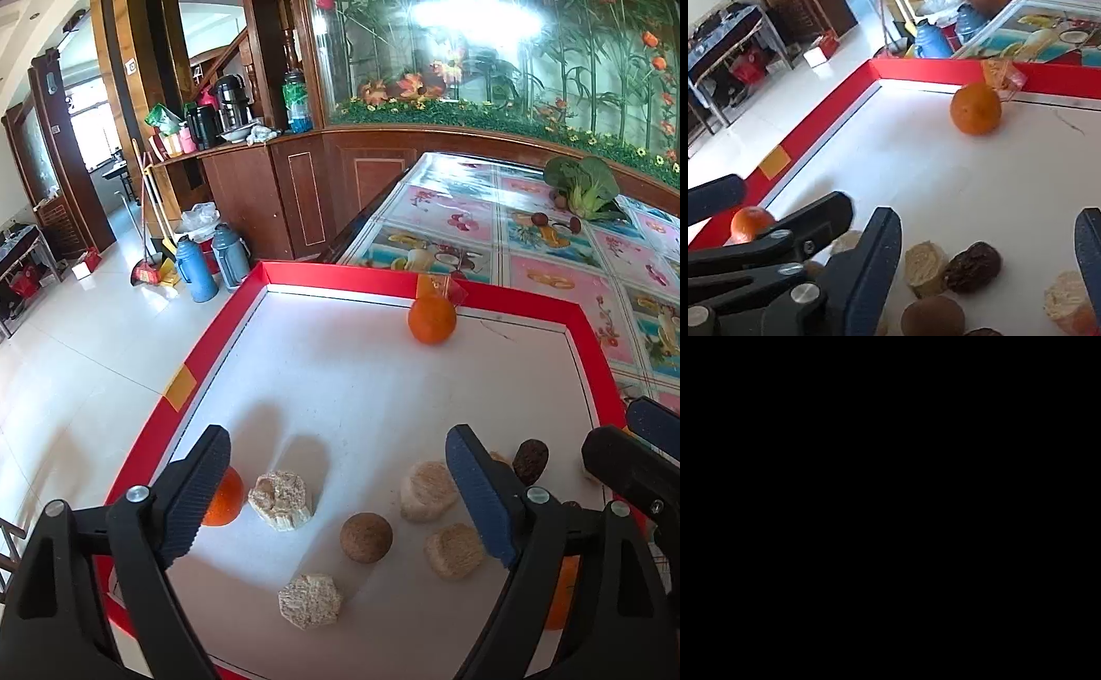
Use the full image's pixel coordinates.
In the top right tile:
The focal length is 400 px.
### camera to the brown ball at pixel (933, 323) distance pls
approximately 146 mm

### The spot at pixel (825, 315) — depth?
approximately 81 mm

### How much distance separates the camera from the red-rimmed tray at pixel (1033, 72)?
approximately 229 mm

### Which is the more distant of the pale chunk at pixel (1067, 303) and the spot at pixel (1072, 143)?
the spot at pixel (1072, 143)

